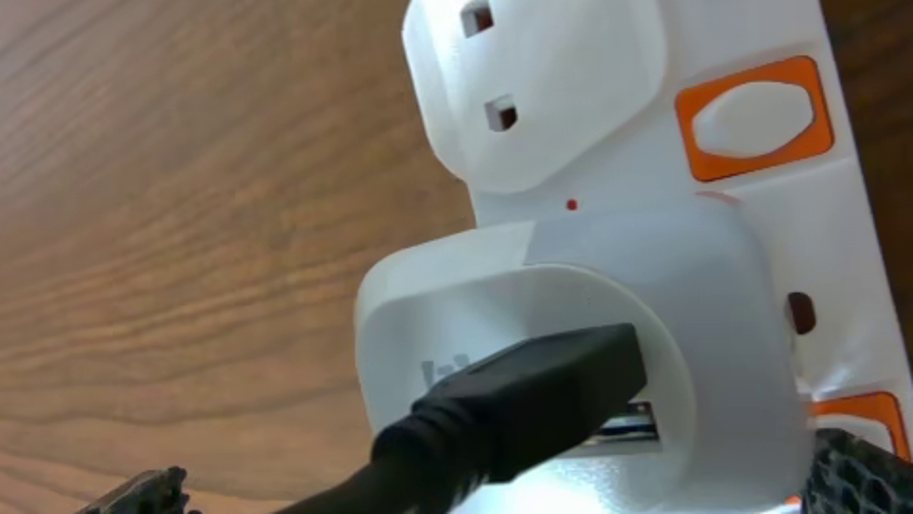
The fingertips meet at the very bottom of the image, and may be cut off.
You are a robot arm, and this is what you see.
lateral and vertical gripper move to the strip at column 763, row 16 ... 46 mm to the right and 69 mm up
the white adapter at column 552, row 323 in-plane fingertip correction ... 11 mm to the right and 33 mm up
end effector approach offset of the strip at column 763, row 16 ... 33 mm
